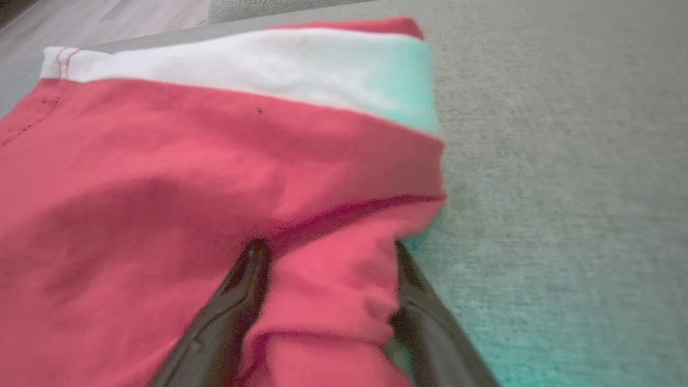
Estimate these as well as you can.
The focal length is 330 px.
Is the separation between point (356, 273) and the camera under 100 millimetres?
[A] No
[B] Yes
B
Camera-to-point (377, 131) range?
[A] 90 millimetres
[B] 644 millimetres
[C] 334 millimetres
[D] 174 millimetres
A
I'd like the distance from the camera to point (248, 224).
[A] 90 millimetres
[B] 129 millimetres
A
